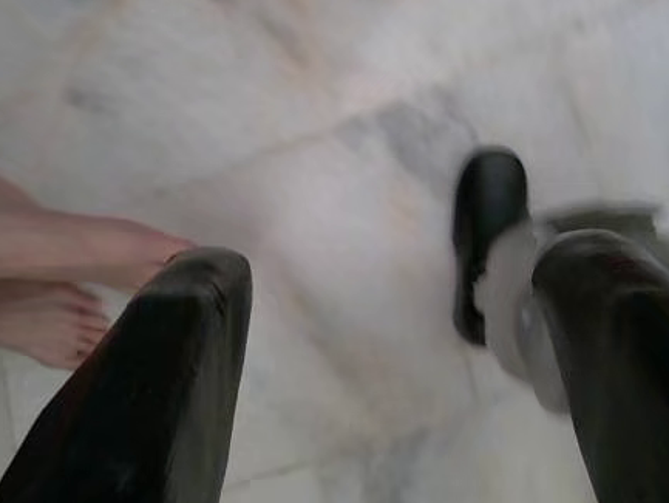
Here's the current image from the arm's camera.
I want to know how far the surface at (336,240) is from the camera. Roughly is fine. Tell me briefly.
The distance between the lens and the surface at (336,240) is 62 centimetres.
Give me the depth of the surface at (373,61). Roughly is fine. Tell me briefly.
Along the camera's viewing axis, the surface at (373,61) is 60 centimetres out.
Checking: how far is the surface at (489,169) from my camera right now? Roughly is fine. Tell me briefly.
The range from the camera to the surface at (489,169) is 57 centimetres.
